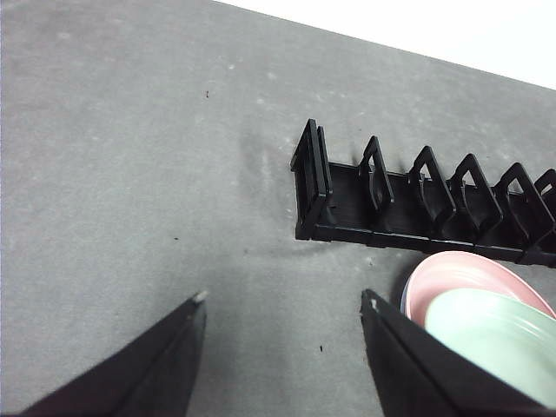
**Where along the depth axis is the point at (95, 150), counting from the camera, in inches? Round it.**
The camera is 18 inches from the point at (95, 150).

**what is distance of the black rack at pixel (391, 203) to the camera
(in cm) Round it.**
Around 43 centimetres.

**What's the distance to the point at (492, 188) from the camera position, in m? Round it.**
Somewhere near 0.57 metres.

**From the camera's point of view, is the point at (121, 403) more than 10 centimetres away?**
no

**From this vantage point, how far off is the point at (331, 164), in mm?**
Looks like 513 millimetres.

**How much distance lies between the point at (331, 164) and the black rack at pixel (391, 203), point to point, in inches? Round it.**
Looks like 5 inches.

